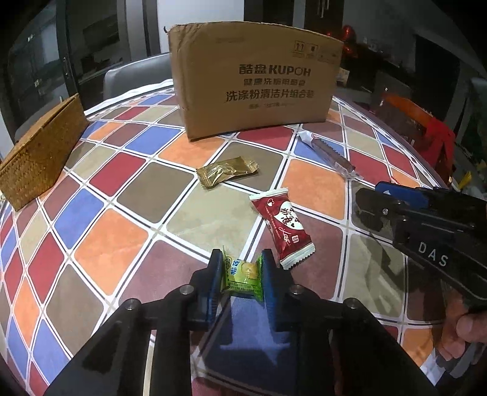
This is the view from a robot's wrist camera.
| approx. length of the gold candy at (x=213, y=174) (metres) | 0.06 |
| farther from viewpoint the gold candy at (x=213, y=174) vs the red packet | gold candy |
